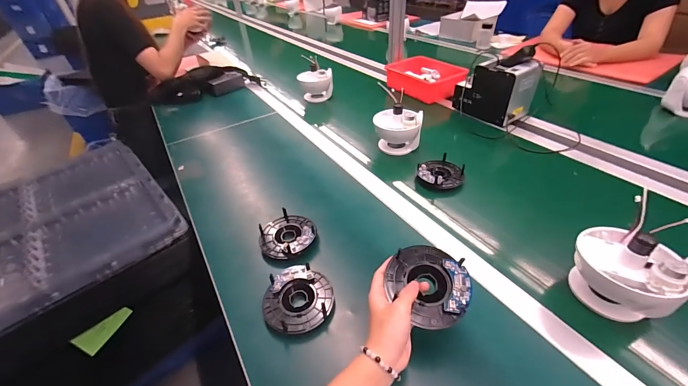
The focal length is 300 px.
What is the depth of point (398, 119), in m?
0.714
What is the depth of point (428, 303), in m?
0.358
